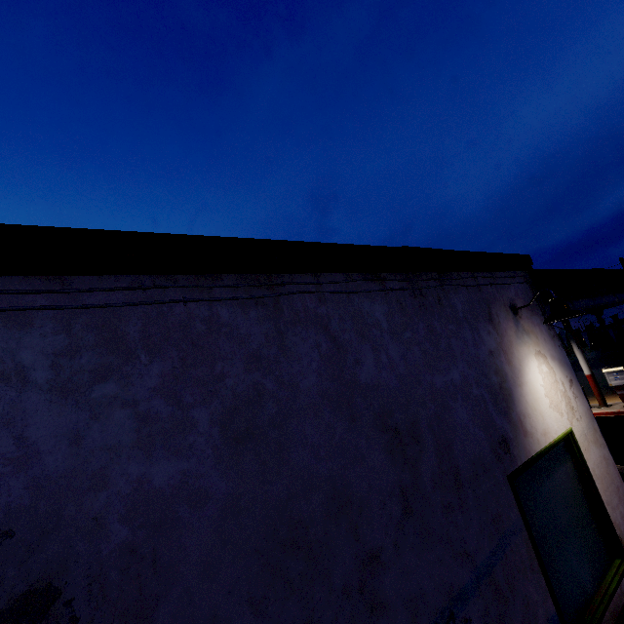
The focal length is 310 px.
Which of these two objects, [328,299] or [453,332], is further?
[453,332]

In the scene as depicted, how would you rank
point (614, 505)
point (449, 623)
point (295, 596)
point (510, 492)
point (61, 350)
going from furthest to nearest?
point (614, 505) → point (510, 492) → point (449, 623) → point (295, 596) → point (61, 350)

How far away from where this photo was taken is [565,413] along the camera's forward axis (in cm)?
417

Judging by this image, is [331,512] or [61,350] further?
[331,512]

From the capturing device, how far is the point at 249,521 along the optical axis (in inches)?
72.4

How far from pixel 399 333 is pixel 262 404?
1555 millimetres

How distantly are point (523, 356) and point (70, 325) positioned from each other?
478 centimetres

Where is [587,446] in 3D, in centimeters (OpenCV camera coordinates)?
(370, 180, 419)

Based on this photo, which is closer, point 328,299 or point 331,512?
point 331,512

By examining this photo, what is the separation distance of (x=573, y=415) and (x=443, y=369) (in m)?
2.62

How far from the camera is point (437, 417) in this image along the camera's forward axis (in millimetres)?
2920

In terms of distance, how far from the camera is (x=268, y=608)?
68.6 inches

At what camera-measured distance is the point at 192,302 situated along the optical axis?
2.10m

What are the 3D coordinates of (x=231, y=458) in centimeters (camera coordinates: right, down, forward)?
(-49, 89, 190)

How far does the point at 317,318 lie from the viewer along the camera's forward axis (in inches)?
102

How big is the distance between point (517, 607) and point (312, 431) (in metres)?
2.44

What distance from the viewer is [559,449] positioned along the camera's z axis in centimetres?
390

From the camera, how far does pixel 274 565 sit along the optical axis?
1.83m

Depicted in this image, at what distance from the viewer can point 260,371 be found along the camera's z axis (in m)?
2.18

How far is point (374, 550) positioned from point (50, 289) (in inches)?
104

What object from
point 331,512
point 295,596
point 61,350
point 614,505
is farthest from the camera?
point 614,505

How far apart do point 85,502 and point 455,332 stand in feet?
11.3

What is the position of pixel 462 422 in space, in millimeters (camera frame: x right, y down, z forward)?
(1485, 1091, 3076)
